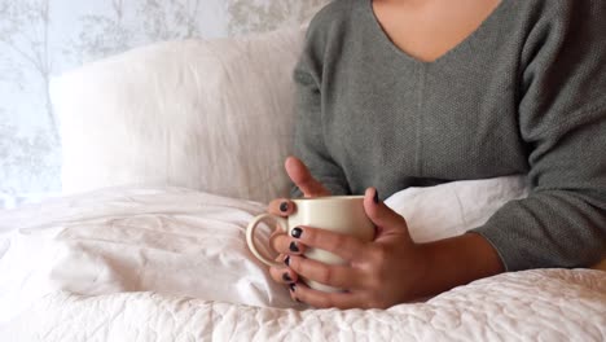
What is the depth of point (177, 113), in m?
0.902
